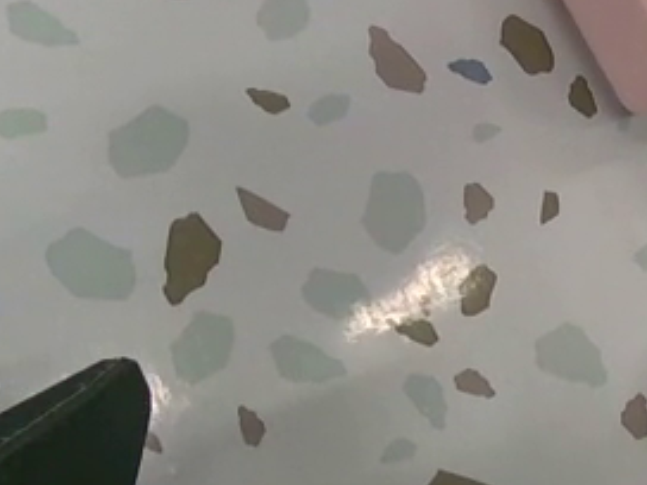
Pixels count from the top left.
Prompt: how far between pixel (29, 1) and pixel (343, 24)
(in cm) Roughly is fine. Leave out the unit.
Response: 7

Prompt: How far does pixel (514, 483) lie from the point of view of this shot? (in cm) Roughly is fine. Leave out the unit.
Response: 21

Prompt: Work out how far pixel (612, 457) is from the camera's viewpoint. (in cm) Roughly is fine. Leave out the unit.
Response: 22

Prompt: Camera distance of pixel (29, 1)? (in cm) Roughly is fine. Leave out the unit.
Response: 22

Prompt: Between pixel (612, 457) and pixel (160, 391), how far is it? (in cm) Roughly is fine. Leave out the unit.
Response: 11

